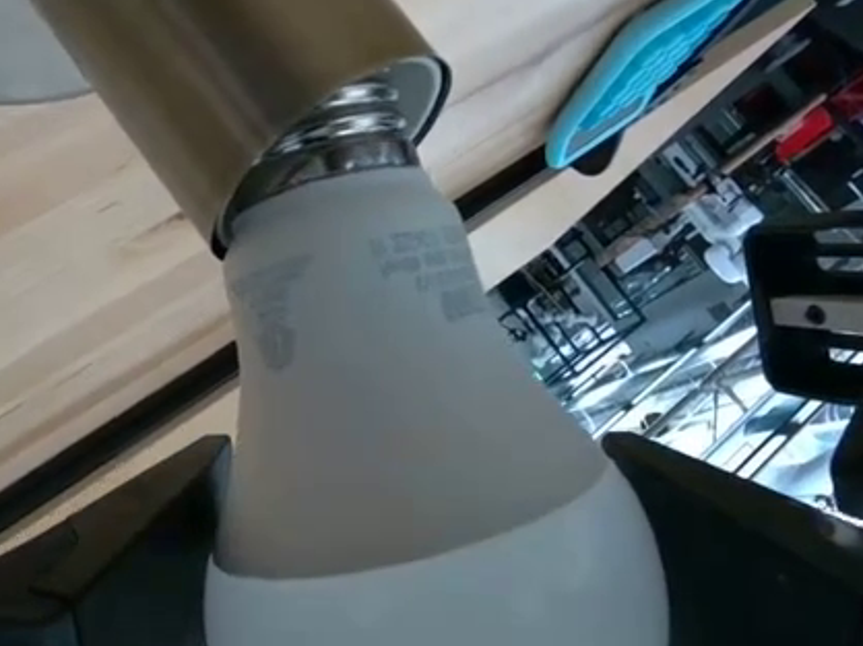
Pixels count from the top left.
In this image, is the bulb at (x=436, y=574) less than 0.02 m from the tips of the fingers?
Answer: Nope
